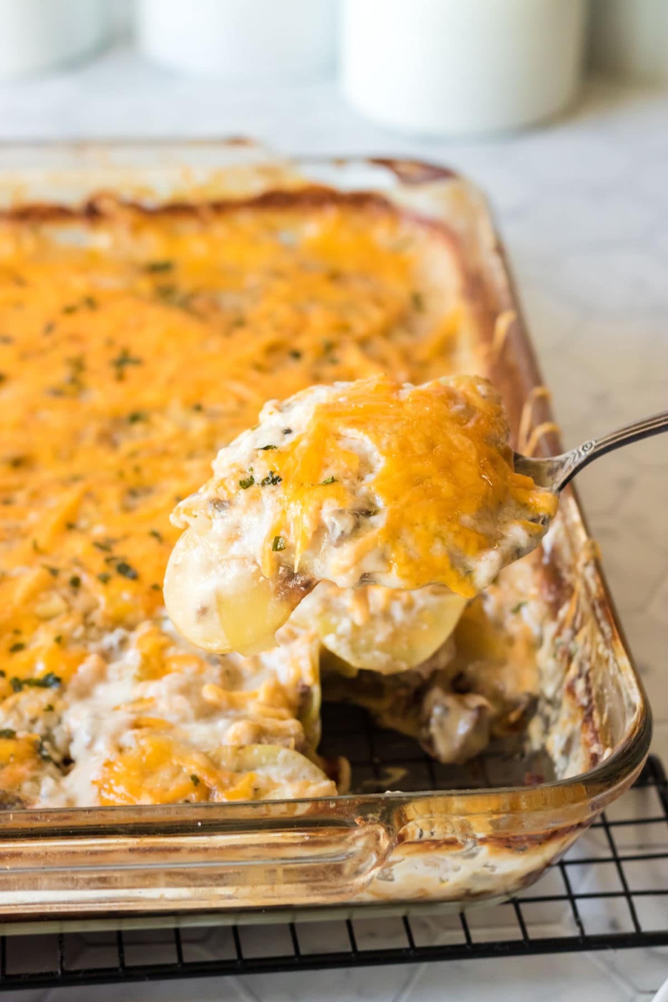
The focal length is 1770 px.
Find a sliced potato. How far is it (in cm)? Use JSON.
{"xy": [381, 623], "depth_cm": 47.8}
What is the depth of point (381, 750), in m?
0.49
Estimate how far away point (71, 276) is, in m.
0.61
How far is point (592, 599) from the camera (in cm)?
46.8
